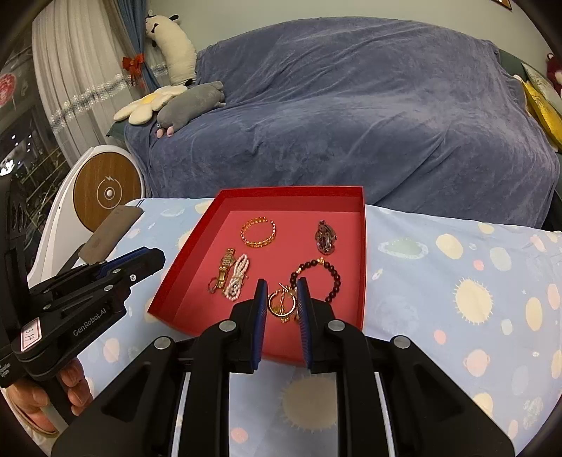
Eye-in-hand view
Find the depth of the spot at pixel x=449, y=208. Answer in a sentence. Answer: From the lens, the spot at pixel x=449, y=208 is about 594 millimeters away.
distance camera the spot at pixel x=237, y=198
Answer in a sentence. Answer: The distance from the camera to the spot at pixel x=237, y=198 is 370 millimeters.
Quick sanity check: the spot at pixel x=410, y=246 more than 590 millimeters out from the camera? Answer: no
